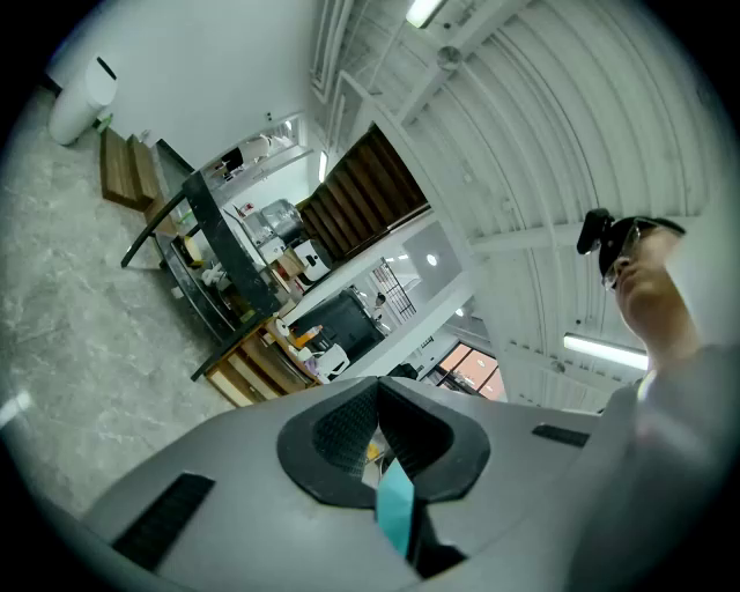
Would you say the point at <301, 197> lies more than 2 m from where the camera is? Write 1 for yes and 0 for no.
1
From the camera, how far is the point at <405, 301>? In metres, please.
Approximately 6.82 m
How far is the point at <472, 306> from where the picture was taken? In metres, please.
Approximately 6.52 m
